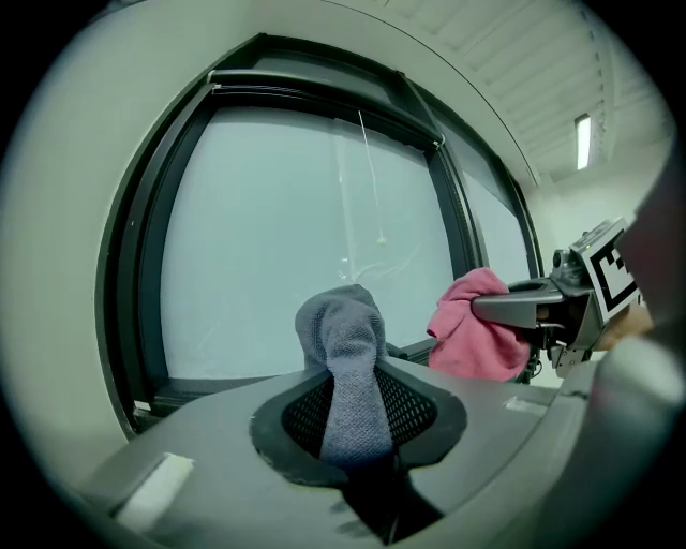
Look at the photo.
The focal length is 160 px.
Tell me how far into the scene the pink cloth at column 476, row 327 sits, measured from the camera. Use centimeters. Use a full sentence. The pink cloth at column 476, row 327 lies at roughly 16.3cm from the camera.
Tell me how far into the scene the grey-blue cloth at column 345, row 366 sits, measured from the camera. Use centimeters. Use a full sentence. The grey-blue cloth at column 345, row 366 lies at roughly 9.0cm from the camera.
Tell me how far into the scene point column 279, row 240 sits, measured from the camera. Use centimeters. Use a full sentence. Point column 279, row 240 lies at roughly 31.0cm from the camera.
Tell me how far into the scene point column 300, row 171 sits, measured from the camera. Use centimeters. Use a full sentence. Point column 300, row 171 lies at roughly 34.6cm from the camera.
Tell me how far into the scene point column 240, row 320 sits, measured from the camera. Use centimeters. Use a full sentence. Point column 240, row 320 lies at roughly 26.3cm from the camera.
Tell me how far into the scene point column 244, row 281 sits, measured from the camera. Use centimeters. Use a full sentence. Point column 244, row 281 lies at roughly 27.6cm from the camera.
